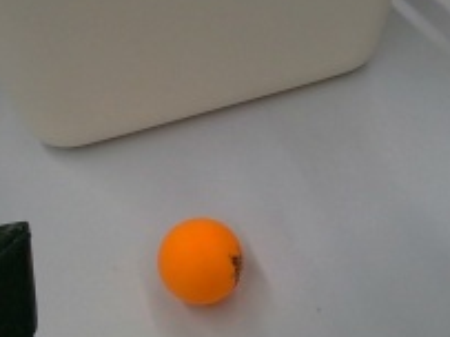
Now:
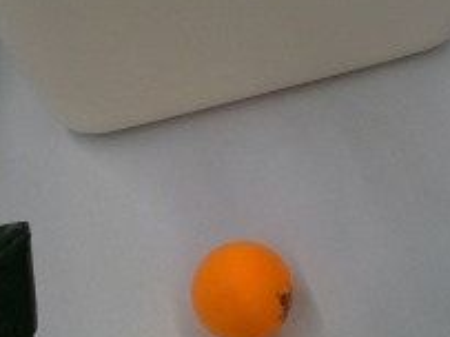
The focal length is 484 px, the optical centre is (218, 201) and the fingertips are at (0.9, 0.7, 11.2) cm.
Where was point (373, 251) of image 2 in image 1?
[311, 228]
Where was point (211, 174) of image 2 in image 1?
[172, 176]
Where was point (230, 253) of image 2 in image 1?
[189, 227]
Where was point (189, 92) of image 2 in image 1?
[150, 107]
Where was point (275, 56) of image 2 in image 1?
[221, 75]
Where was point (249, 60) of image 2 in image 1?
[199, 79]
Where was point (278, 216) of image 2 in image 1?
[230, 206]
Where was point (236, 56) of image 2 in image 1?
[188, 75]
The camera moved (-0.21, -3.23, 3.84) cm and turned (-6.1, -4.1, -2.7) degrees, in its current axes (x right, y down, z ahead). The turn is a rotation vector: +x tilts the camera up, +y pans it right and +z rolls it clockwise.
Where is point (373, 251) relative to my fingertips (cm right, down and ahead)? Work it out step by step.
Match in image 1: (311, 228)
Lens distortion: small
Without the rotation = (311, 228) rotated by (6.1, 4.1, 2.7) degrees = (347, 182)
Shift in y = 182 - 251 = -69 px
Pixels from centre = 182 - 201 = -19 px
Depth = (focal length * move down - pixels from centre * move ahead) / shift = (484 * (-3.23) - (-19) * 3.84) / (-69) = (-1563.32 - (-72.96)) / (-69) = -1490.36 / (-69) = 21.6 cm
Right of the camera = (x - centre x) * depth / focal length = (373 - 218) * 21.6 / 484 = 6.9 cm
Down from the camera = (y - centre y) * depth / focal length = (251 - 201) * 21.6 / 484 = 2.2 cm
From the fingertips = (right, down, depth) - fingertips = (6.9, 2.2, 21.6) - (0.9, 0.7, 11.2) = (6.0, 1.5, 10.4) cm
If I closed now, would that point be between the fingertips? no
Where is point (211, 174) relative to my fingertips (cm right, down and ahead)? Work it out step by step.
Match in image 1: (172, 176)
Lens distortion: small
Without the rotation = (172, 176) rotated by (6.1, 4.1, 2.7) degrees = (209, 123)
Shift in y = 123 - 174 = -51 px
Pixels from centre = 123 - 201 = -78 px
Depth = (focal length * move down - pixels from centre * move ahead) / shift = (484 * (-3.23) - (-78) * 3.84) / (-51) = (-1563.32 - (-299.52)) / (-51) = -1263.8 / (-51) = 24.8 cm
Right of the camera = (x - centre x) * depth / focal length = (211 - 218) * 24.8 / 484 = -0.4 cm
Down from the camera = (y - centre y) * depth / focal length = (174 - 201) * 24.8 / 484 = -1.4 cm
From the fingertips = (right, down, depth) - fingertips = (-0.4, -1.4, 24.8) - (0.9, 0.7, 11.2) = (-1.3, -2.1, 13.6) cm
If I closed now, would that point be between the fingertips? no
